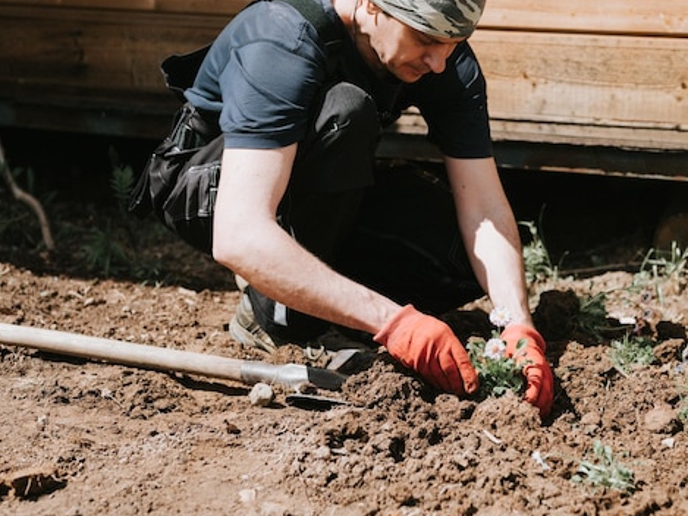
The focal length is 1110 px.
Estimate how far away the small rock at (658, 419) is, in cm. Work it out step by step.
Opposite edges: (643, 419), (677, 419)
Actual size ≈ 9.9 cm
Size in the image = 677 - 643 = 34 px
Distance = focal length · actual size / size in the image = 1110 · 9.9 / 34 = 323.2 cm
